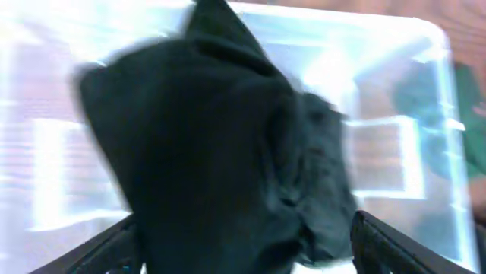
Operator question: how far should I jog the arm left/right and up/down to center on the container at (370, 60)? Use m. Count left and down as positive.
(-0.157, -0.023)

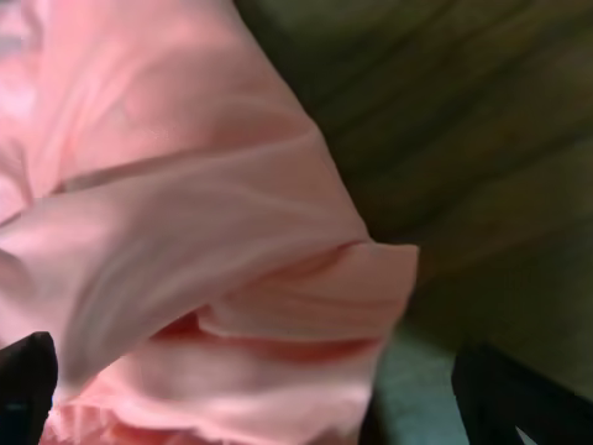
Operator question: how far should I jog the arm left/right and up/down to center on the pink cloth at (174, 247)? Use m. Count left and down as positive.
(0.020, -0.024)

